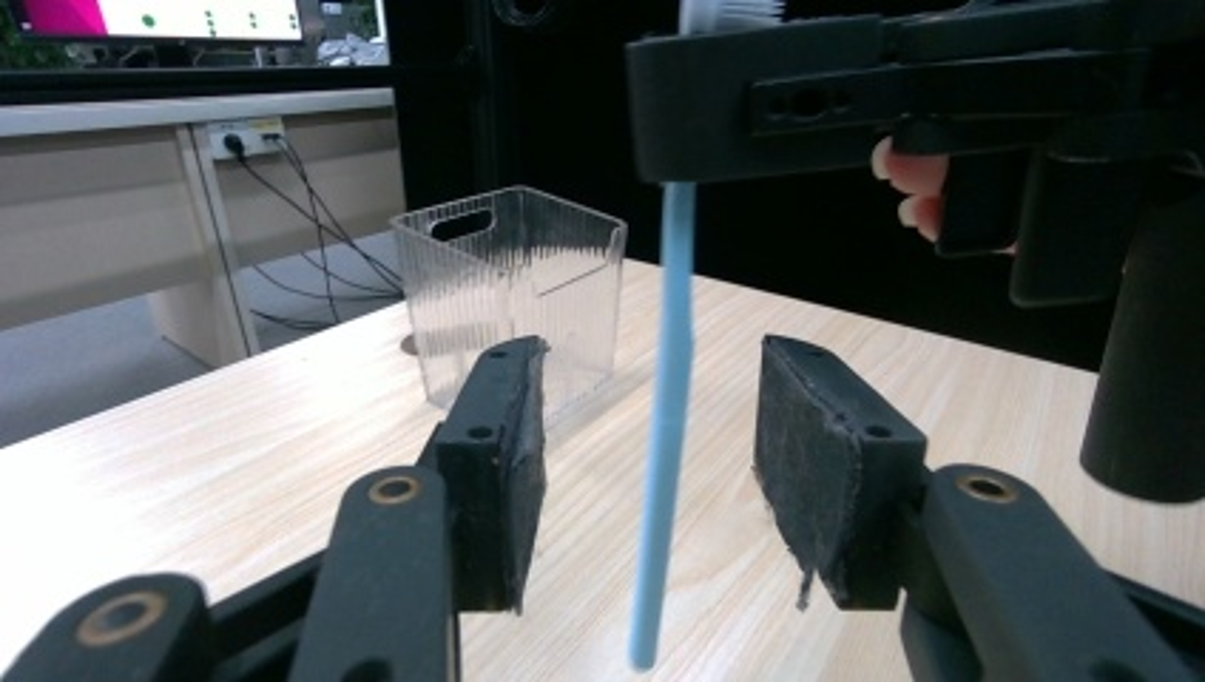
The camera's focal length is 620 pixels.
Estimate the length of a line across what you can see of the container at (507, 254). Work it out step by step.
Physical size: about 12.0 cm
Edges: (406, 292), (616, 312)
Size in pixels = sqrt((616 - 406)^2 + (312 - 292)^2) = 211 px
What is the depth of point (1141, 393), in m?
0.130
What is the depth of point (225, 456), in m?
0.332
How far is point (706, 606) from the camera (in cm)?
24.8
